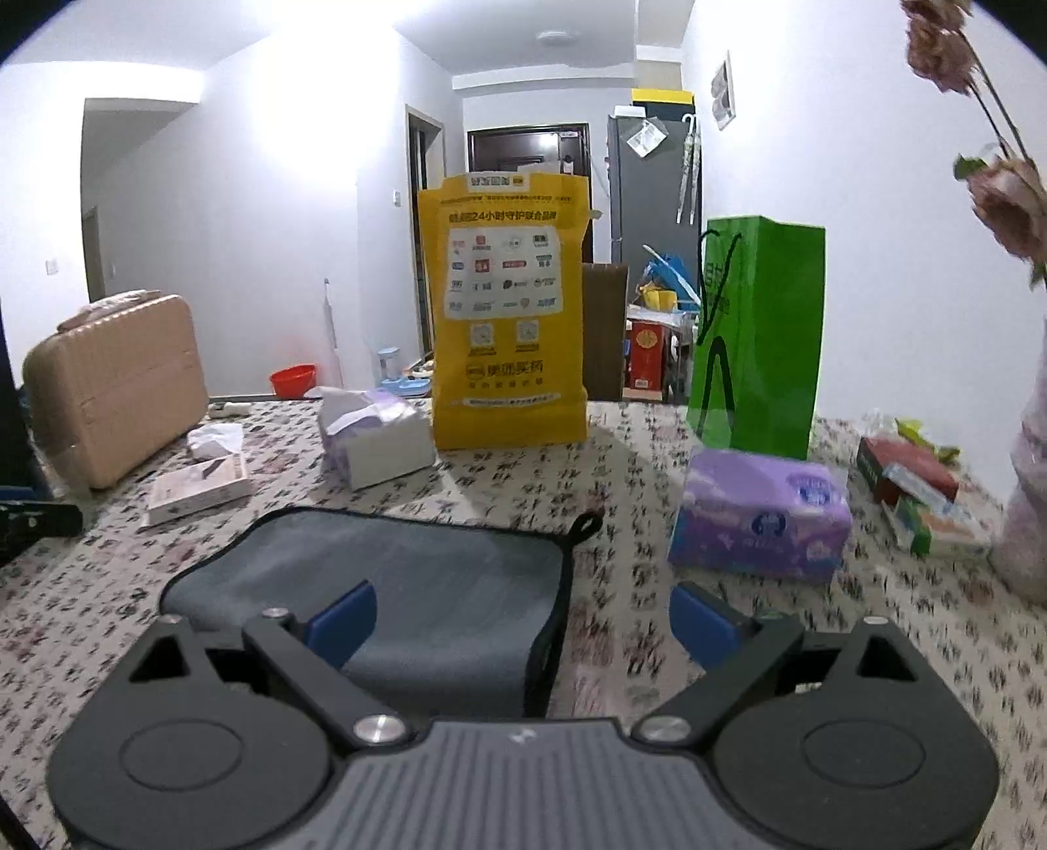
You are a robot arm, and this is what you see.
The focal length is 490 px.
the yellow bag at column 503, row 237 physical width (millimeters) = 154
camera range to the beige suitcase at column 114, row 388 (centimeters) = 48.3
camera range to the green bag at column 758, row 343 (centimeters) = 41.8
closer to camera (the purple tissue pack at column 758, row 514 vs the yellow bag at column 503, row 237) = purple tissue pack
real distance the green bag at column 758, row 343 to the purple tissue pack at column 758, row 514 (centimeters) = 19.6
